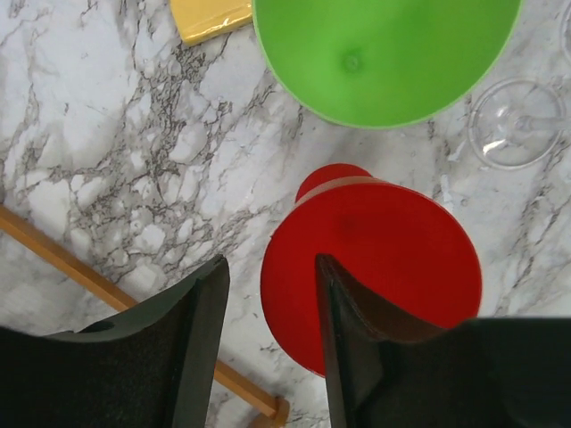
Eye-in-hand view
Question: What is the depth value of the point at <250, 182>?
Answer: ~29.3 cm.

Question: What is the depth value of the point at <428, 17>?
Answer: ~14.2 cm.

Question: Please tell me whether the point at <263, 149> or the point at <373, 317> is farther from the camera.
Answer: The point at <263, 149>.

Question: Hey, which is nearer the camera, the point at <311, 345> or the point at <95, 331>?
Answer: The point at <95, 331>.

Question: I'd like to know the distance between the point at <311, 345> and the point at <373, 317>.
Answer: ~9.4 cm.

